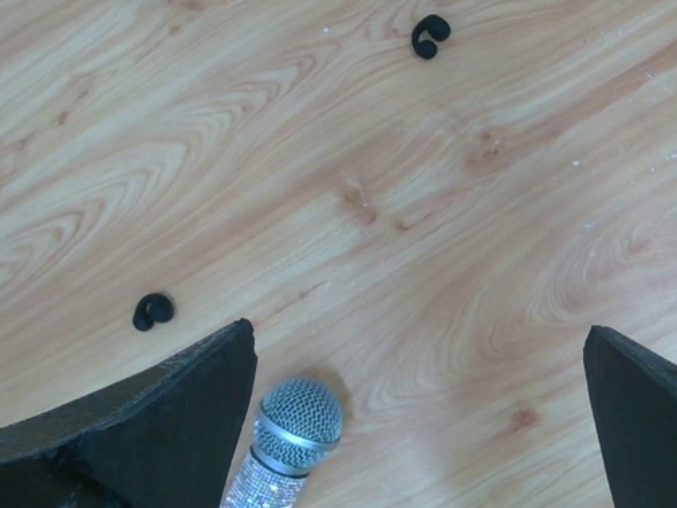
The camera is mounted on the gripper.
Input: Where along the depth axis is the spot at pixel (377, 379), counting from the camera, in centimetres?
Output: That's 36.2 cm.
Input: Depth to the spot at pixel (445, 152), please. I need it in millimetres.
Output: I'd estimate 365 mm.
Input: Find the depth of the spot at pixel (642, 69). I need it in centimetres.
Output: About 34.3 cm from the camera.
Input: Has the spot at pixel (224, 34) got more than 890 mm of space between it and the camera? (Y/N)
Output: N
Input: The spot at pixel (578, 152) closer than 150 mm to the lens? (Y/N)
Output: N
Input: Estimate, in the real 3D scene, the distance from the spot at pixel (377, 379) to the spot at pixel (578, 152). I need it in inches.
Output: Looks like 7.5 in.
